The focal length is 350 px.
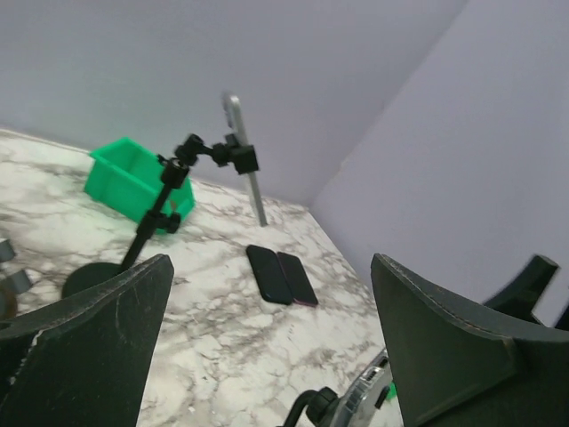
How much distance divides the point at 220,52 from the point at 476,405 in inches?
29.44

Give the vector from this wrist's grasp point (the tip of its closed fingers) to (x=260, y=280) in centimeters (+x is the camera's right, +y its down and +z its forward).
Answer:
(-4.7, 10.4, 53.5)

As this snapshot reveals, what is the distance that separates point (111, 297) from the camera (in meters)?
0.10

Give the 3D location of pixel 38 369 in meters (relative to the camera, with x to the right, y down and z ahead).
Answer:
(-0.050, 0.030, 0.069)

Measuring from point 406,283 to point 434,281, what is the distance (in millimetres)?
849

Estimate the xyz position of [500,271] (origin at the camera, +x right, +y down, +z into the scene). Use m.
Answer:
(0.481, 0.122, 0.781)

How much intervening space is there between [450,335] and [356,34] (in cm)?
87.9

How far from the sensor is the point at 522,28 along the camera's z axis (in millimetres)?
819

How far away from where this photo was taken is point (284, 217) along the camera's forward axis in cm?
100.4

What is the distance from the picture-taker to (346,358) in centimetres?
66.5

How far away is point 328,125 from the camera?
0.98m

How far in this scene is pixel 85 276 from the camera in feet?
1.48

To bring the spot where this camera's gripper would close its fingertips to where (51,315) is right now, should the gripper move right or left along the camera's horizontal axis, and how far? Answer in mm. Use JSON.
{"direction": "left", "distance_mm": 50}

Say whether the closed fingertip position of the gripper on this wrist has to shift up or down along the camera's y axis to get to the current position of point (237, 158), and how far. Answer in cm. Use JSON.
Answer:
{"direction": "up", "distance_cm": 7.7}

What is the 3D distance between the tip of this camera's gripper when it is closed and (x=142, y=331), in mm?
56

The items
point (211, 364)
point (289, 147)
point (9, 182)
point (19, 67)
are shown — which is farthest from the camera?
point (289, 147)

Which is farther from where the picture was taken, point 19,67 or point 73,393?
point 19,67

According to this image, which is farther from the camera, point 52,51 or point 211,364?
point 52,51

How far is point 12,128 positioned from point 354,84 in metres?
0.76

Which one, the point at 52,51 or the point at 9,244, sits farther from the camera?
the point at 52,51

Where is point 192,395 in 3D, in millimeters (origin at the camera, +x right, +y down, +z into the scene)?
(-118, 220, 429)

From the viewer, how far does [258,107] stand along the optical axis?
0.83m

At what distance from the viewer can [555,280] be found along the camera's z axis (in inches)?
28.03

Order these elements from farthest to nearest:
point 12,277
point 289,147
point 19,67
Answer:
point 289,147 → point 19,67 → point 12,277

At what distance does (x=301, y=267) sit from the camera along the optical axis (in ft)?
2.68

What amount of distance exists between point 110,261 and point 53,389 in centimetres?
49.2

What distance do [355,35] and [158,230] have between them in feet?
2.07
